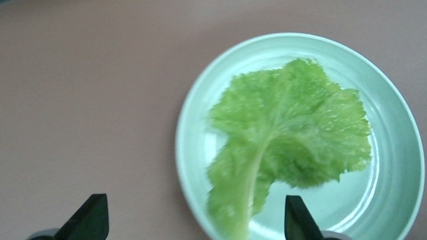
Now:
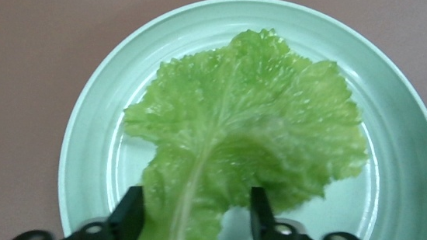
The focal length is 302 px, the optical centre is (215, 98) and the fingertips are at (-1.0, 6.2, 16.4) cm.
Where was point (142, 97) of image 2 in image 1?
[220, 100]
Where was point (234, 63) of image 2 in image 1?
[287, 84]
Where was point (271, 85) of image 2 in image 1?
[309, 100]
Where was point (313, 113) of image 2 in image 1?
[337, 124]
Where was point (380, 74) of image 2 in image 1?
[389, 99]
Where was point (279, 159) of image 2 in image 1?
[313, 154]
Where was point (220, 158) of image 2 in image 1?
[273, 148]
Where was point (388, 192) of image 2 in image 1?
[383, 180]
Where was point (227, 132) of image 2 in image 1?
[279, 132]
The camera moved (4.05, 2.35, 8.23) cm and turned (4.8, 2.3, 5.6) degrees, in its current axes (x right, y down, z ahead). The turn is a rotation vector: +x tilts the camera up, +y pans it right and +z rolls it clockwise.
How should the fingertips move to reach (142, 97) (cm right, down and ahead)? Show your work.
Match in image 1: (220, 100)
Lens distortion: small
With the camera's turn undone = (220, 100) rotated by (-4.8, -2.3, -5.6) degrees = (209, 125)
Parallax in x = 209 − 142 = 67 px
Pixels from centre = 209 − 215 = -6 px
Depth = (focal length × move right − pixels from centre × move ahead) / parallax = (302 × 4.05 − (-6) × 8.23) / 67 = (1223.1 − (-49.38)) / 67 = 1272.48 / 67 = 19.0 cm
Right of the camera = (x − centre x) × depth / focal length = (142 − 215) × 19.0 / 302 = -4.6 cm
Down from the camera = (y − centre y) × depth / focal length = (97 − 98) × 19.0 / 302 = -0.1 cm
Offset = (right, down, depth) − fingertips = (-4.6, -0.1, 19.0) − (-1.0, 6.2, 16.4) = (-3.6, -6.3, 2.6) cm
Between the fingers? no
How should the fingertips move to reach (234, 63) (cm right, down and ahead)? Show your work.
Match in image 1: (287, 84)
Lens distortion: small
With the camera's turn undone = (287, 84) rotated by (-4.8, -2.3, -5.6) degrees = (274, 103)
Parallax in x = 274 − 234 = 40 px
Pixels from centre = 274 − 215 = 59 px
Depth = (focal length × move right − pixels from centre × move ahead) / parallax = (302 × 4.05 − 59 × 8.23) / 40 = (1223.1 − 485.57) / 40 = 737.53 / 40 = 18.4 cm
Right of the camera = (x − centre x) × depth / focal length = (234 − 215) × 18.4 / 302 = 1.2 cm
Down from the camera = (y − centre y) × depth / focal length = (63 − 98) × 18.4 / 302 = -2.1 cm
Offset = (right, down, depth) − fingertips = (1.2, -2.1, 18.4) − (-1.0, 6.2, 16.4) = (2.2, -8.3, 2.0) cm
Between the fingers? no
